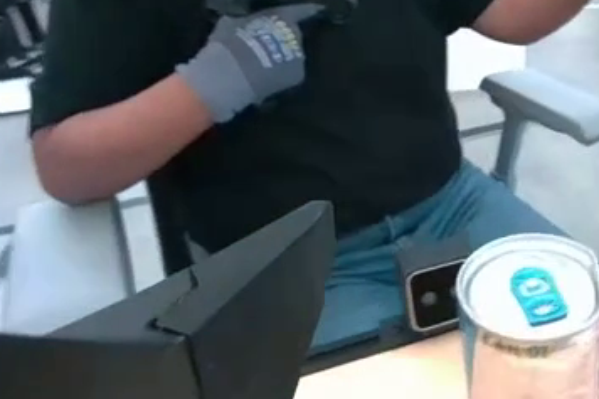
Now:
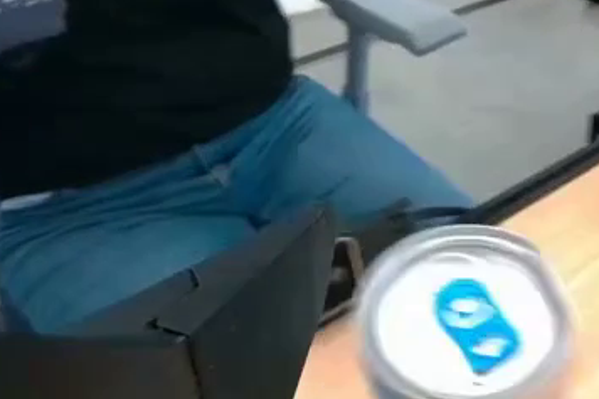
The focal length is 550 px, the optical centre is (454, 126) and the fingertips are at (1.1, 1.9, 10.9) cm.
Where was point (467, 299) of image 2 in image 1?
[535, 280]
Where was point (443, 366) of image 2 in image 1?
[508, 317]
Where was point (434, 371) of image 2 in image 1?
[502, 318]
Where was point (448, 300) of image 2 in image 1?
[521, 279]
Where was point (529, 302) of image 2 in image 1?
[580, 292]
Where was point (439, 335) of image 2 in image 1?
[511, 299]
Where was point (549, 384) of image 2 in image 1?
[582, 345]
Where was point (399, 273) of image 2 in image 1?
[492, 259]
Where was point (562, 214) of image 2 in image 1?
out of view
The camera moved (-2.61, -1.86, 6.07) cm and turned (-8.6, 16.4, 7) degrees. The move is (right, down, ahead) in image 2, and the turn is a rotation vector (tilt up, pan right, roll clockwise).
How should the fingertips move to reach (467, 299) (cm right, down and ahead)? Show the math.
In image 1: (535, 280)
Lens distortion: small
With the camera's turn undone = (535, 280) rotated by (8.6, -16.4, -7) degrees = (389, 192)
Shift in y = 192 - 299 = -107 px
Pixels from centre = 192 - 126 = 66 px
Depth = (focal length · move down - pixels from centre · move ahead) / shift = (550 · (-1.86) - 66 · 6.07) / (-107) = (-1023 - 400.62) / (-107) = -1423.62 / (-107) = 13.3 cm
Right of the camera = (x - centre x) · depth / focal length = (467 - 454) · 13.3 / 550 = 0.3 cm
Down from the camera = (y - centre y) · depth / focal length = (299 - 126) · 13.3 / 550 = 4.2 cm
From the fingertips = (right, down, depth) - fingertips = (0.3, 4.2, 13.3) - (1.1, 1.9, 10.9) = (-0.8, 2.3, 2.4) cm
Is that point where the fingertips would close? no
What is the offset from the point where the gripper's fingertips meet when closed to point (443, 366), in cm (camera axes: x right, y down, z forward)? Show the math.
In image 1: (508, 317)
Lens distortion: small
With the camera's turn undone = (508, 317) rotated by (8.6, -16.4, -7) degrees = (368, 231)
Shift in y = 231 - 366 = -135 px
Pixels from centre = 231 - 126 = 105 px
Depth = (focal length · move down - pixels from centre · move ahead) / shift = (550 · (-1.86) - 105 · 6.07) / (-135) = (-1023 - 637.35) / (-135) = -1660.35 / (-135) = 12.3 cm
Right of the camera = (x - centre x) · depth / focal length = (443 - 454) · 12.3 / 550 = -0.2 cm
Down from the camera = (y - centre y) · depth / focal length = (366 - 126) · 12.3 / 550 = 5.4 cm
From the fingertips = (right, down, depth) - fingertips = (-0.2, 5.4, 12.3) - (1.1, 1.9, 10.9) = (-1.3, 3.5, 1.4) cm
Is that point where the fingertips would close? no
